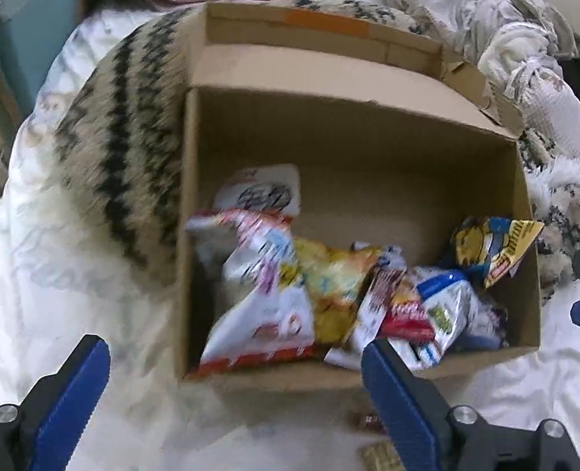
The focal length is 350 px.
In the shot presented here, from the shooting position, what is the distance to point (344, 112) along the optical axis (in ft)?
0.798

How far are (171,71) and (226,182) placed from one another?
11.6 centimetres

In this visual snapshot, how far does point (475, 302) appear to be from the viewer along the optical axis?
0.255m

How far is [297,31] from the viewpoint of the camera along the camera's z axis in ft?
1.138

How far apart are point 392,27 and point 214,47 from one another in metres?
0.212

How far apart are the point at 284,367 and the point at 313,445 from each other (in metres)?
0.079

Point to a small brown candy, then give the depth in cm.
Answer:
(367,420), 25.2 cm

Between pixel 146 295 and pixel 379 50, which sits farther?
pixel 379 50

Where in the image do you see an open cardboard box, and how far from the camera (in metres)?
(351, 379), 0.202 metres

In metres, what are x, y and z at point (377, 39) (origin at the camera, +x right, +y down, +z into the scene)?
(0.112, -0.230, 0.364)

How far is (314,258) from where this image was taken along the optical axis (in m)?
0.266

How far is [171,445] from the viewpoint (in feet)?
0.695

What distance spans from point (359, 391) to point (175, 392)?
0.478 feet

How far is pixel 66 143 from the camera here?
0.875ft

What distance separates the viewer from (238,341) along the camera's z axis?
18.2 cm

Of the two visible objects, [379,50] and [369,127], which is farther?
[379,50]

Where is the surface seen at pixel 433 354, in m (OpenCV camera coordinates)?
(0.107, 0.084, 0.232)

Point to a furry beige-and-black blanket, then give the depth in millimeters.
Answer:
(129, 130), 278 millimeters

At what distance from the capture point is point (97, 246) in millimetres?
290

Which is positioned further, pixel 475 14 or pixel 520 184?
pixel 475 14

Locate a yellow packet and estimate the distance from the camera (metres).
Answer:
[497, 245], 0.263 metres
